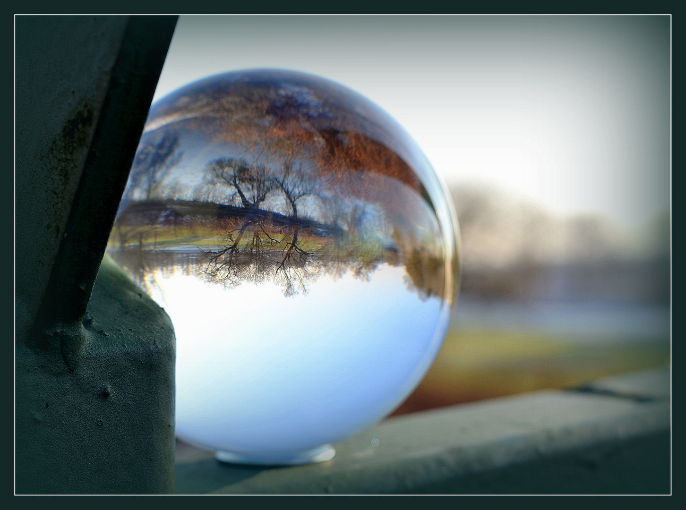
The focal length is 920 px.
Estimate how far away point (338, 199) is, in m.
0.183
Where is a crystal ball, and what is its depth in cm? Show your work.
Position in the image: (286, 261)
Endpoints: (250, 72), (324, 458)
Size in the image = sqrt((324 - 250)**2 + (458 - 72)**2) = 393 px
Actual size ~ 8.0 cm
Distance from the camera = focal length * actual size / size in the image = 920 * 8.0 / 393 = 18.7 cm
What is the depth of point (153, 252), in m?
0.185
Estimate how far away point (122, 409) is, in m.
0.171
